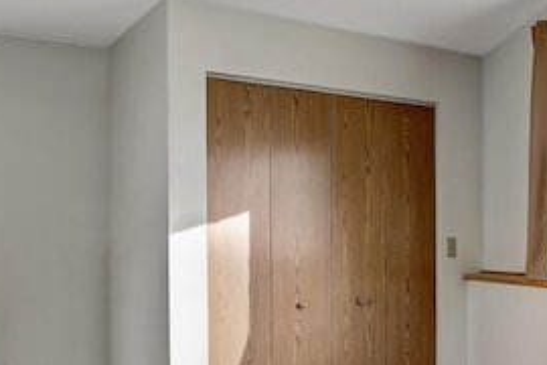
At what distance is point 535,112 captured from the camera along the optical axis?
327 centimetres

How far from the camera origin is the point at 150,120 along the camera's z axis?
3.15 m

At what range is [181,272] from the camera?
2.92 meters

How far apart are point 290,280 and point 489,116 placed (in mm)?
1578

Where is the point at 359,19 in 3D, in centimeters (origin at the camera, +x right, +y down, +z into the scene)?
(42, -81, 345)

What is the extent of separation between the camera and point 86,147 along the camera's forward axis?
11.7ft

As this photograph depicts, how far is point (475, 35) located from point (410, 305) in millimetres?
1506

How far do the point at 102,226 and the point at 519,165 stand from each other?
2293 millimetres

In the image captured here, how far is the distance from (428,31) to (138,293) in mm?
2063

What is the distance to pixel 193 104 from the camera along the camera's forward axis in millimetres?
3042

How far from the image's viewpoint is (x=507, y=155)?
3737 mm

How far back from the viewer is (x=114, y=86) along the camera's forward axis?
360 cm

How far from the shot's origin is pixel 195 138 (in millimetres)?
3031

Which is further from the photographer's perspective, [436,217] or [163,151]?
[436,217]

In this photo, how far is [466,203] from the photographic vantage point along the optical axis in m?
3.93

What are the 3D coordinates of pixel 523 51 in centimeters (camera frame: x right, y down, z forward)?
(127, -66, 360)

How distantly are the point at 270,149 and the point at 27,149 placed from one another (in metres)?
1.32

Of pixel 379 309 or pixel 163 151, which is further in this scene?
pixel 379 309

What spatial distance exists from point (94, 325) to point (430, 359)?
1.95 meters

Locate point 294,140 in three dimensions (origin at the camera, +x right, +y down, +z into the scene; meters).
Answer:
(0.10, -0.20, 3.38)

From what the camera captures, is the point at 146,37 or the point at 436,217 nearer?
the point at 146,37
